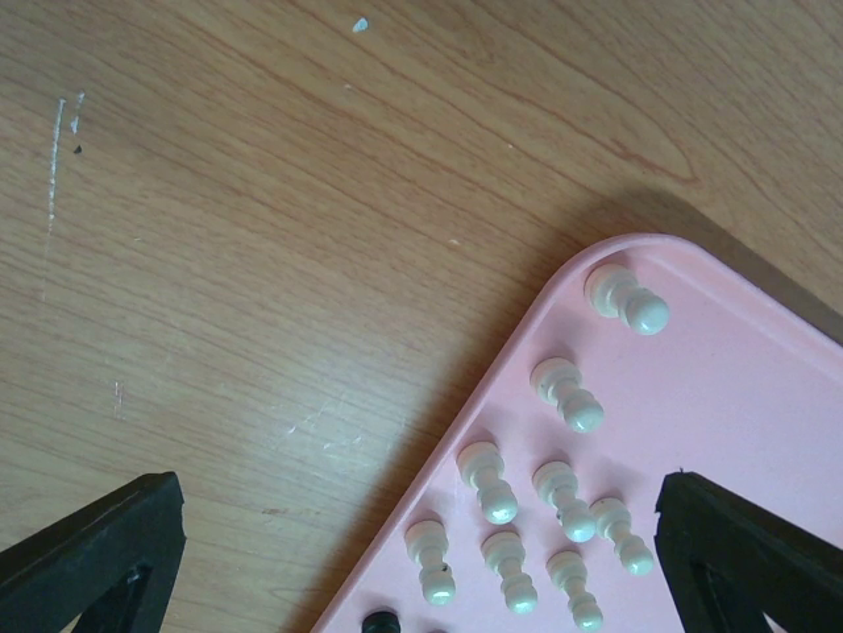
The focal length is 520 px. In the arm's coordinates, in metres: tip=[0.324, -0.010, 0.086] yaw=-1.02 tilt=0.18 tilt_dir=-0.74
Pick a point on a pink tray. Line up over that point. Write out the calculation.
Pink tray: pixel (730, 396)
Going straight down, the gripper lands at: (379, 341)
Error right in the picture ≈ 0.130 m
Error up in the picture ≈ -0.031 m
Picture right, in the arm's axes = (cos(yaw), sin(yaw)) = (cos(-1.02), sin(-1.02)) = (0.523, -0.852)
Picture up, in the arm's axes = (-sin(yaw), cos(yaw)) = (0.852, 0.523)
Move = error right × picture right + error up × picture up = 0.130 × (0.523, -0.852) + (-0.031) × (0.852, 0.523) = (0.042, -0.127) m
Goal = tip + move = (0.324, -0.010) + (0.042, -0.127) = (0.366, -0.137) m
Distance to move = √(0.042² + (-0.127)²) = 0.134 m
Lined up before moving (within 0.02 m)? 0.134 ≥ 0.02, so no
